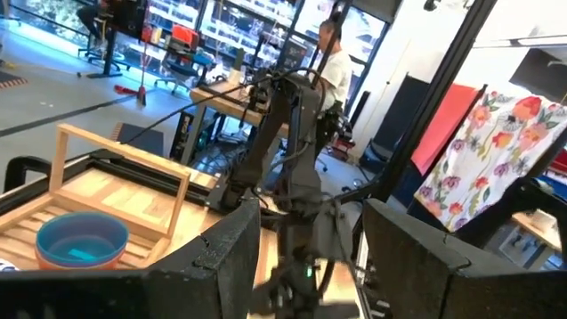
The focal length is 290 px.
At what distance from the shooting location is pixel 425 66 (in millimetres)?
5387

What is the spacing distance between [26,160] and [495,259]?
2.679 ft

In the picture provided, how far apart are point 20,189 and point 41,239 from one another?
20.8 centimetres

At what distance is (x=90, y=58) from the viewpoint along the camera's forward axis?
14.964 feet

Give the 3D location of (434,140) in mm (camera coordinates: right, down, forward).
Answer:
(2070, -261, 3905)

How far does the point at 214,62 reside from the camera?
4.652m

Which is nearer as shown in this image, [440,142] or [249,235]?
[249,235]

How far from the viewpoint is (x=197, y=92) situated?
218.5 centimetres

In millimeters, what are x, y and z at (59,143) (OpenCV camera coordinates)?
(-433, -30, 555)

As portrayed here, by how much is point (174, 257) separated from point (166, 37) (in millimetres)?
5081

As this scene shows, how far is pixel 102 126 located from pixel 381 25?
470.5cm

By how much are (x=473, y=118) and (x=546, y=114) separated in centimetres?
87.6

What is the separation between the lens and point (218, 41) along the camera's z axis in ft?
15.063

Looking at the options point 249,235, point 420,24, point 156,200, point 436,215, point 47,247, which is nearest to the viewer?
point 249,235

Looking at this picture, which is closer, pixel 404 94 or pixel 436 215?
pixel 436 215

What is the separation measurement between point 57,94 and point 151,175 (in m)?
3.347

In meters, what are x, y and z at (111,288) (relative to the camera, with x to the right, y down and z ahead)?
(-0.021, 0.016, 0.035)

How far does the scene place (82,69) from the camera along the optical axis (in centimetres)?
440.6

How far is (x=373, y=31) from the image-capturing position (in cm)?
517.6

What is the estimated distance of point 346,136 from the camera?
2309 mm

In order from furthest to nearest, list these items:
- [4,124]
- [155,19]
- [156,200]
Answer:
[155,19], [4,124], [156,200]

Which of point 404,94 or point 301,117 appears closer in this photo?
point 301,117

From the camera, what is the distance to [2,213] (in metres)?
0.502
